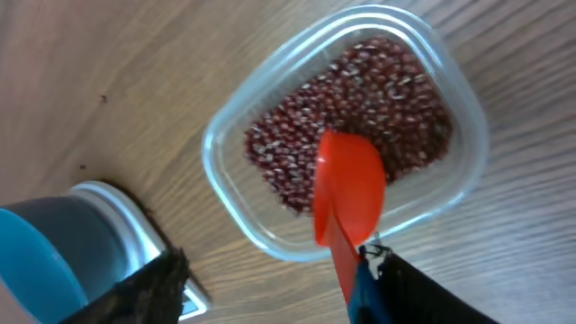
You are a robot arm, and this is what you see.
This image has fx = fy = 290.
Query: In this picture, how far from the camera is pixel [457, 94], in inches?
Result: roughly 5.2 in
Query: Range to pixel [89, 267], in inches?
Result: roughly 11.2 in
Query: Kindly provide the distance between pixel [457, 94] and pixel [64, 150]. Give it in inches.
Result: roughly 17.9 in
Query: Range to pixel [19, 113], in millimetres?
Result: roughly 403 mm
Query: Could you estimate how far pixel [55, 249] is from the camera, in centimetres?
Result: roughly 26.4 cm
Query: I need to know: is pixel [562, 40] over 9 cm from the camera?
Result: yes
